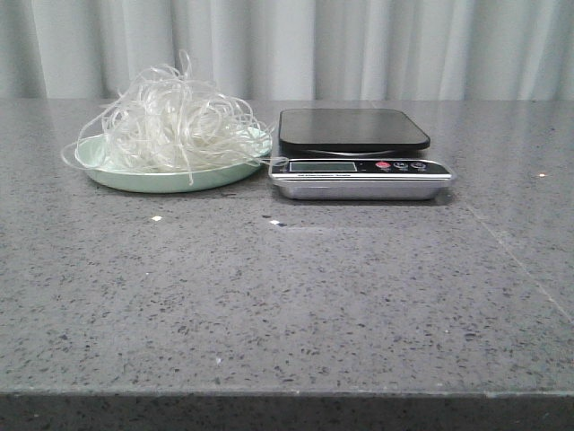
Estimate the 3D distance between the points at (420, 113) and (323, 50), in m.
0.215
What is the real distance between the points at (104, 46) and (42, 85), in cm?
16.0
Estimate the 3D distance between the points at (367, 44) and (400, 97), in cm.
12.4
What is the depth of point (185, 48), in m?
0.797
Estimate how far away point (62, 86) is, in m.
0.760
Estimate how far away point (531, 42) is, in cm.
73.8
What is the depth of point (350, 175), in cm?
34.3
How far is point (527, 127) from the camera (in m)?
0.777
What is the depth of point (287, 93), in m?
0.769
